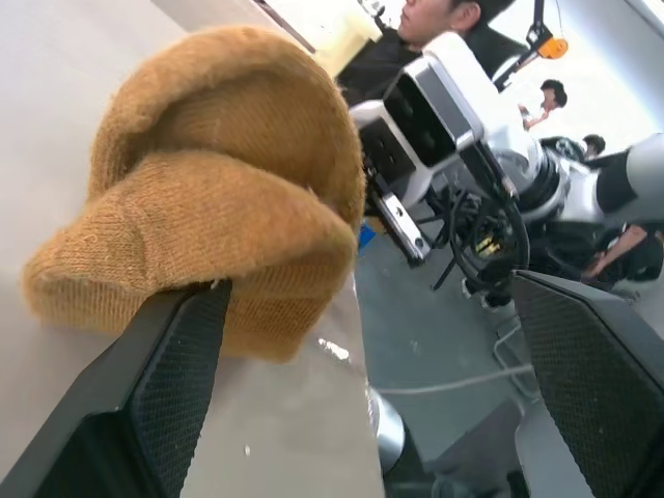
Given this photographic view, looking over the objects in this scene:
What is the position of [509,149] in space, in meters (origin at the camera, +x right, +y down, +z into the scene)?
(0.114, -0.066, 0.262)

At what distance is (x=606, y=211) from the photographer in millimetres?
312

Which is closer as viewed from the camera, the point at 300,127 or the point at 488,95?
the point at 300,127

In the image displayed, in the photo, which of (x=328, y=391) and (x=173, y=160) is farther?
(x=328, y=391)

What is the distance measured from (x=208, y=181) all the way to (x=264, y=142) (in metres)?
0.020

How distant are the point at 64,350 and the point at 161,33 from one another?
26.5 cm

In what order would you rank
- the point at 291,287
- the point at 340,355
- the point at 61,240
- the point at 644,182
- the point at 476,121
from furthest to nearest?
the point at 644,182, the point at 340,355, the point at 476,121, the point at 291,287, the point at 61,240

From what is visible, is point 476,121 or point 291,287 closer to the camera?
point 291,287

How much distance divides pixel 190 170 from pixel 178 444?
0.054 metres

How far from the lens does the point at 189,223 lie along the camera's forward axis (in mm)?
83

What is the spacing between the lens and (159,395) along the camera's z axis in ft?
0.206

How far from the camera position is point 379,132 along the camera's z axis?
20.9 cm

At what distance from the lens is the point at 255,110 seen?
0.096m

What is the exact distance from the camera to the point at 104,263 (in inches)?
3.30

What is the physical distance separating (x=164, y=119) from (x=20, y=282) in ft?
0.221

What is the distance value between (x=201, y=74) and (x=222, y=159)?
1.8 cm

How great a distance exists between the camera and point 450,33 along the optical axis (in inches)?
6.75

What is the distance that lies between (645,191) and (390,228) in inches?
8.45

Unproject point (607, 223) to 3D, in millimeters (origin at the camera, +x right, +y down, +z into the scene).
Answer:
(212, -22, 313)

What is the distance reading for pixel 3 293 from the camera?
11.1 cm

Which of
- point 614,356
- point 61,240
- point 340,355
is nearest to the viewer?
point 614,356

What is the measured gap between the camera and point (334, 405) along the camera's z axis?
0.180 metres

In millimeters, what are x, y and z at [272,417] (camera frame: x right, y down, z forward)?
(-22, 61, 151)
